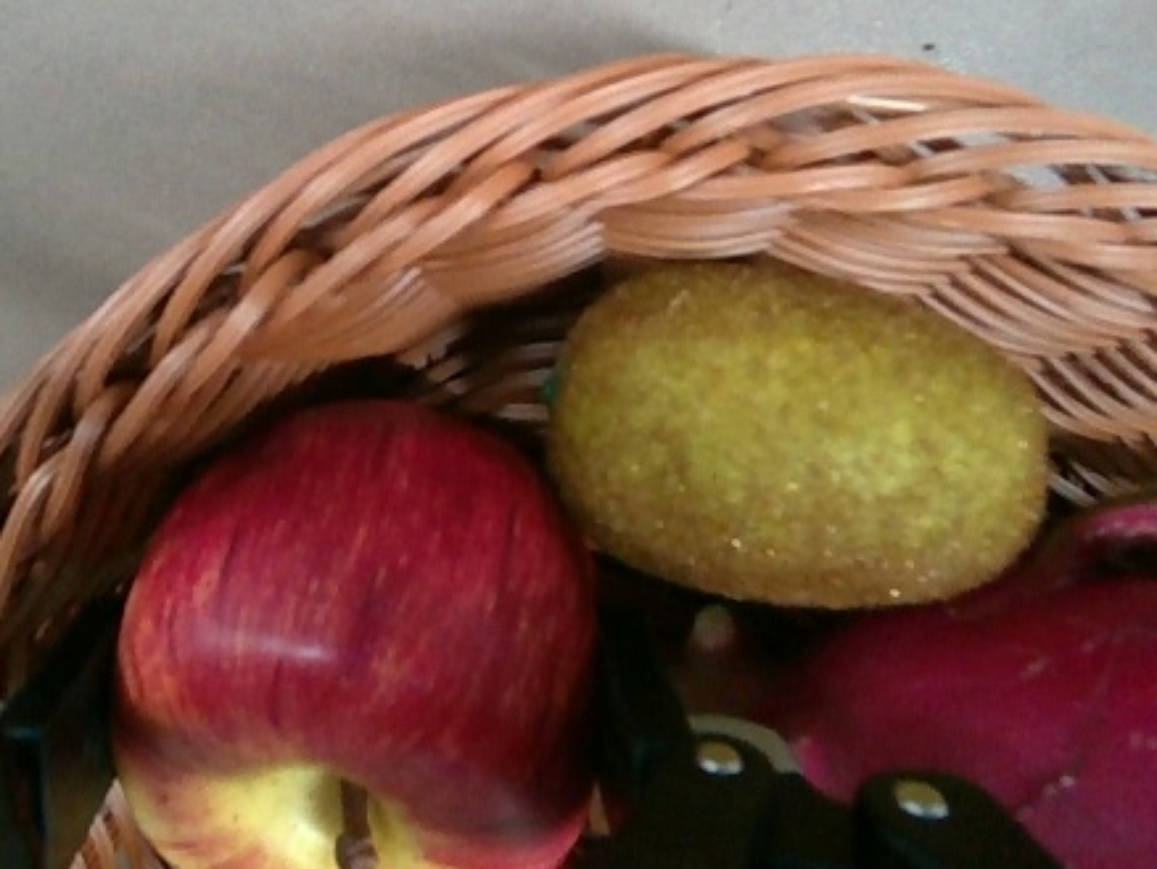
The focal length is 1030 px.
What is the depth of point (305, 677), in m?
0.117
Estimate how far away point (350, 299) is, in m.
0.125
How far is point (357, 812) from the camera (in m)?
0.133
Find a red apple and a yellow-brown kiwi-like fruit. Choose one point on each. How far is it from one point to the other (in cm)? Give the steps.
Red apple: at (355, 627), depth ≈ 11.8 cm
Yellow-brown kiwi-like fruit: at (796, 431), depth ≈ 12.7 cm
Difference across the image ≈ 5.8 cm
Depth difference = 12.7 − 11.8 = 0.9 cm
Total distance = √(difference across the image² + depth difference²) = √(5.8² + 0.9²) = 5.9 cm
